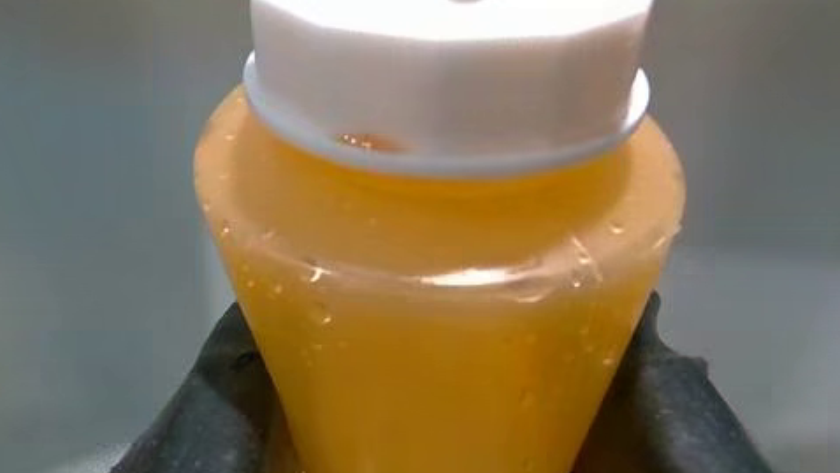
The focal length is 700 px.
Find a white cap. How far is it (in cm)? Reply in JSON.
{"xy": [448, 41], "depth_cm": 5.3}
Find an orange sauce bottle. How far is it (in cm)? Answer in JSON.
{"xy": [440, 354], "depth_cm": 5.7}
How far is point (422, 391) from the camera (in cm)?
6.0
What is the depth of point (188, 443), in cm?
6.1
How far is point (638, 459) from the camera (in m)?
0.064
